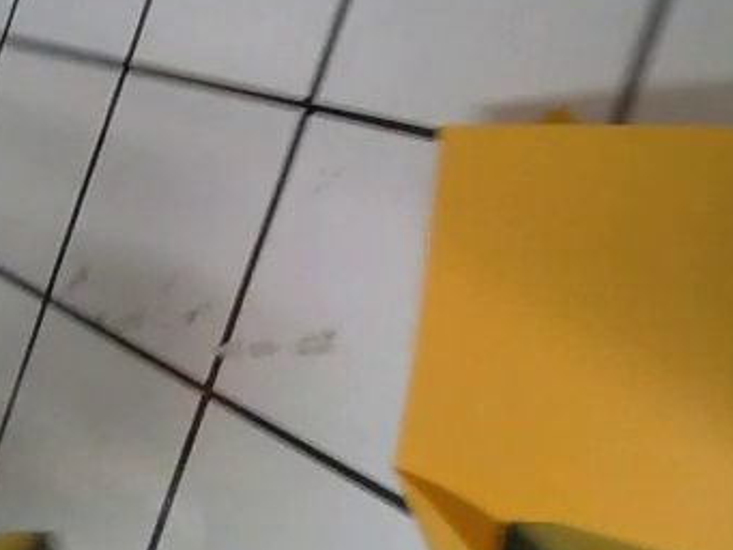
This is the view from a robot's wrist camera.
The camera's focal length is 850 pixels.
which one is more distant pixel (321, 346) or pixel (508, 344) -> pixel (321, 346)
which one is more distant pixel (72, 97) or pixel (205, 435) -> pixel (72, 97)
which one is more distant pixel (99, 340) or pixel (607, 170) -> pixel (99, 340)
From the camera's point of view, is pixel (572, 533) more than 20 cm away? Answer yes or no. -> No.
What is the Euclidean distance between pixel (572, 533) and pixel (205, 435) in centimeters? -> 20.4
Could you tell me how far apart pixel (508, 344) and pixel (72, 97) really are in centimeters? -> 23.1
